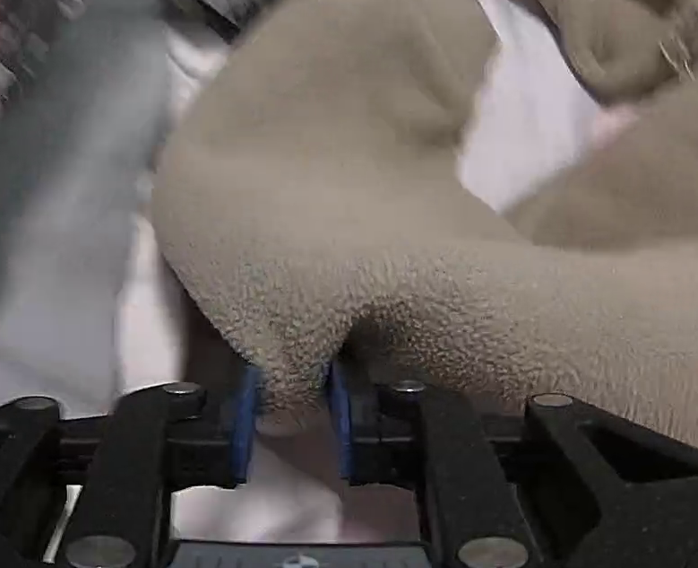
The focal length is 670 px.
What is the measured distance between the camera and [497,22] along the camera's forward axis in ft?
1.316

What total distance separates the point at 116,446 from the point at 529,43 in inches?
15.49

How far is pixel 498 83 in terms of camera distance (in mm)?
388

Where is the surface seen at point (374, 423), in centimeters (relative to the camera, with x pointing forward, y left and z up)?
(10.3, -0.4, -2.2)

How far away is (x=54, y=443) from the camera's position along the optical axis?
84 mm

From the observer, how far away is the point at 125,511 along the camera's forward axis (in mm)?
68

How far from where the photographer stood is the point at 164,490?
0.076 meters

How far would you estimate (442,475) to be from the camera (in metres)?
0.079

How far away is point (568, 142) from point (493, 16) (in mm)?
101

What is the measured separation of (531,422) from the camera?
95mm

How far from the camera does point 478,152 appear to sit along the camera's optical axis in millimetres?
370

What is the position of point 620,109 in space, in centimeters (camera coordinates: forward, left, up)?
(38.0, -17.2, 10.4)

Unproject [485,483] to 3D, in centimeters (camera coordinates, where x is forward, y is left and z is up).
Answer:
(7.7, -1.7, -2.4)

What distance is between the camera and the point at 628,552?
0.199 ft
